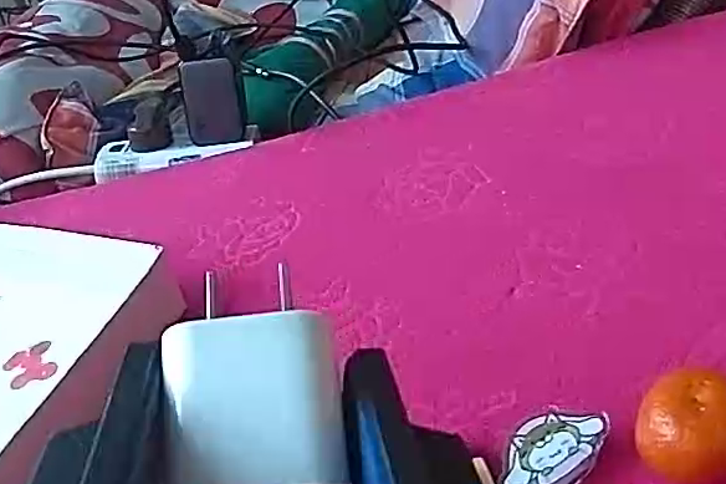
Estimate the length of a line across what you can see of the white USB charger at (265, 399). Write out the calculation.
Real size: about 2.5 cm
Edge pixels: (168, 410), (340, 392)
Apparent size = sqrt((340 - 168)^2 + (410 - 392)^2) = 173 px
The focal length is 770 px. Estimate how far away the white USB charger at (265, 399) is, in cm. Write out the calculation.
Distance = focal length * real size / apparent size = 770 * 2.5 / 173 = 11.1 cm
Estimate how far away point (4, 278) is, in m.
0.49
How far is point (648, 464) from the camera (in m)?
0.22
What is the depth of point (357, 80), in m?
0.63
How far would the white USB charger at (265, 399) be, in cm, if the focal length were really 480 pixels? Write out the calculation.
Distance = focal length * real size / apparent size = 480 * 2.5 / 173 = 6.9 cm
